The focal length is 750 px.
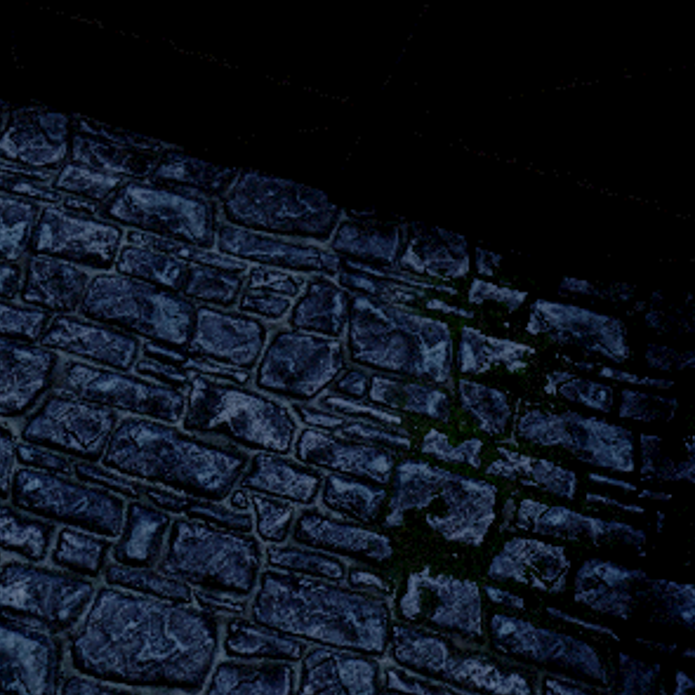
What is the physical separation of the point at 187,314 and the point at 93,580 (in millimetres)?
2045

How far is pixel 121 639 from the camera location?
5137 mm

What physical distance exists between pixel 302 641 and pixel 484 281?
3148 mm

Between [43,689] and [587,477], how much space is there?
166 inches

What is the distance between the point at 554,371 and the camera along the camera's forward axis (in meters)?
6.48

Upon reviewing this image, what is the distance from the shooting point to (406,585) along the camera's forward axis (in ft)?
18.8

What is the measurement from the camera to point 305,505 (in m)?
5.69

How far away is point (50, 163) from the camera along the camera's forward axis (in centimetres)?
584

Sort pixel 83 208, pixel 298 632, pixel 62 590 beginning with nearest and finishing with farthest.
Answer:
1. pixel 62 590
2. pixel 298 632
3. pixel 83 208

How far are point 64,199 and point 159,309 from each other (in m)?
1.23

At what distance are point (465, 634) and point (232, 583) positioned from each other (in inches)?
66.2

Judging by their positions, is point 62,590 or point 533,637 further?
point 533,637

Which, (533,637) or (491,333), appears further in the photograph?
(491,333)

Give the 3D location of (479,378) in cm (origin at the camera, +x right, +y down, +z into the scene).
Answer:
(99, 21, 630)

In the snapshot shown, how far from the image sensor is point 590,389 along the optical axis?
652cm

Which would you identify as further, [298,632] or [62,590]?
[298,632]

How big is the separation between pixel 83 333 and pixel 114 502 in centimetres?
129

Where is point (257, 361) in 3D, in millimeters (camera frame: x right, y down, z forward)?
(-717, 98, 5871)

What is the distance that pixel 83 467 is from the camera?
5.33 metres

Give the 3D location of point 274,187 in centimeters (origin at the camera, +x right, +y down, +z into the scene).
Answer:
(-63, -137, 629)

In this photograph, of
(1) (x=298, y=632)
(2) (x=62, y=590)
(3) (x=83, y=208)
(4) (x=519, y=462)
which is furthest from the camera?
(4) (x=519, y=462)

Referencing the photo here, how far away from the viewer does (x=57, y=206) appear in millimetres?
5763

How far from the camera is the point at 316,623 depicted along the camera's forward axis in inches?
217
